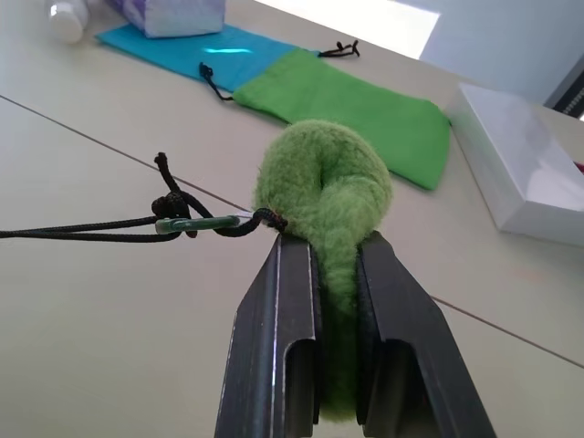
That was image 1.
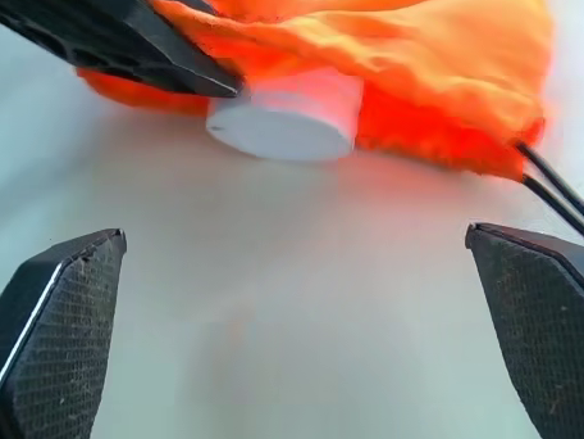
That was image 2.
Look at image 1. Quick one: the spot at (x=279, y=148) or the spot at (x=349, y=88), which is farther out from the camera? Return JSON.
{"result": "spot at (x=349, y=88)"}
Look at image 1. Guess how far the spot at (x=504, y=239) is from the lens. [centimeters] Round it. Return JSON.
{"result_cm": 27}
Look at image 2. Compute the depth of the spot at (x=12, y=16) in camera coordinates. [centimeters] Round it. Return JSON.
{"result_cm": 12}
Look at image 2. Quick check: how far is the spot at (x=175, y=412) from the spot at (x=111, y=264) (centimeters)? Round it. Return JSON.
{"result_cm": 4}
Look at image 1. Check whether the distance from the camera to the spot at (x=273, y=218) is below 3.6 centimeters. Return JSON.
{"result": false}
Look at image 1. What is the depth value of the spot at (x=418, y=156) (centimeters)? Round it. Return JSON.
{"result_cm": 32}
